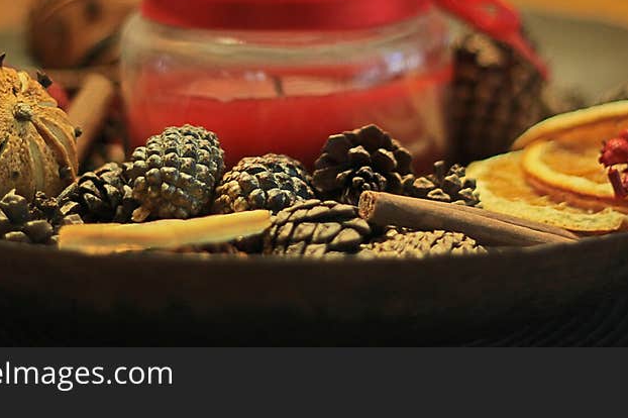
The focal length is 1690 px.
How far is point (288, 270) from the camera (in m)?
0.391
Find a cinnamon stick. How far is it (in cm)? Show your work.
Location: (450, 219)
Endpoints: (359, 203), (576, 239)
Span in pixels = sqrt((576 - 359)**2 + (239 - 203)**2) = 220 px
True span ~ 5.8 cm
Distance = focal length * true span / span in pixels = 1690 * 5.8 / 220 = 44.6 cm
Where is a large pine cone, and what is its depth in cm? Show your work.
Location: (490, 98)
Endpoints: (482, 157), (498, 41)
Span in pixels = sqrt((498 - 482)**2 + (157 - 41)**2) = 117 px
True span ~ 3.9 cm
Distance = focal length * true span / span in pixels = 1690 * 3.9 / 117 = 56.3 cm
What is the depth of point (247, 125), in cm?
49.7
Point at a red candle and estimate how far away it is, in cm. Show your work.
Location: (300, 45)
Endpoints: (124, 51), (521, 36)
Span in pixels = sqrt((521 - 124)**2 + (51 - 36)**2) = 397 px
True span ~ 11.9 cm
Distance = focal length * true span / span in pixels = 1690 * 11.9 / 397 = 50.7 cm
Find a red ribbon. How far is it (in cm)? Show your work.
Location: (344, 10)
Endpoints: (141, 7), (517, 13)
Span in pixels = sqrt((517 - 141)**2 + (13 - 7)**2) = 376 px
True span ~ 11.2 cm
Distance = focal length * true span / span in pixels = 1690 * 11.2 / 376 = 50.3 cm
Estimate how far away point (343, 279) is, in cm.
39.1
